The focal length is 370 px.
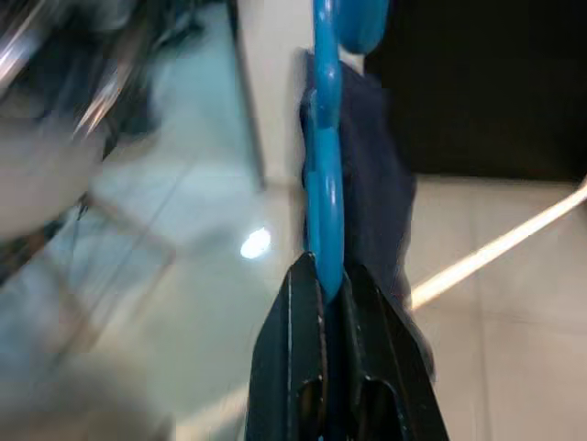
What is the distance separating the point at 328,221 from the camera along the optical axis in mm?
84

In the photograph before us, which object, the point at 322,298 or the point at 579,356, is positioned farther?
the point at 579,356

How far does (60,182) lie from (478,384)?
3.482 ft

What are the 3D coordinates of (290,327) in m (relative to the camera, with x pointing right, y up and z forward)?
(0.000, -0.022, 0.071)

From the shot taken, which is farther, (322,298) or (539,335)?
(539,335)

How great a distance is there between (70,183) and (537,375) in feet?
3.85

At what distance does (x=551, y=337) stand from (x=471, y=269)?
23.5cm

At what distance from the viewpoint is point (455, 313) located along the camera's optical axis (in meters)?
0.94

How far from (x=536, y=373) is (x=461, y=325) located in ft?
0.60

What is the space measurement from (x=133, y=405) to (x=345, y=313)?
1.02 meters

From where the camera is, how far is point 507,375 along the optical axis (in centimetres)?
86.2

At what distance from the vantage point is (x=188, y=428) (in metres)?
0.86

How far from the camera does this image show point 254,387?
6.8 cm

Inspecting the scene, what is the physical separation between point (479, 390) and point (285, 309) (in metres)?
0.97

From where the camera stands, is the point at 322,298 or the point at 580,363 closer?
the point at 322,298

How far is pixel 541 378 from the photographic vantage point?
856mm

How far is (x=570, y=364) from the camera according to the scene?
87.0 cm

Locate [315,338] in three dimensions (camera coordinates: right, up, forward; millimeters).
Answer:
(4, -23, 68)

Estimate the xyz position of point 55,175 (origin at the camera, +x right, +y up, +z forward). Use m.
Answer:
(-0.518, 0.081, 0.810)

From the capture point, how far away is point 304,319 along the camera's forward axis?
7.2 centimetres

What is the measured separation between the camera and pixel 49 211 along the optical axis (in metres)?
0.85
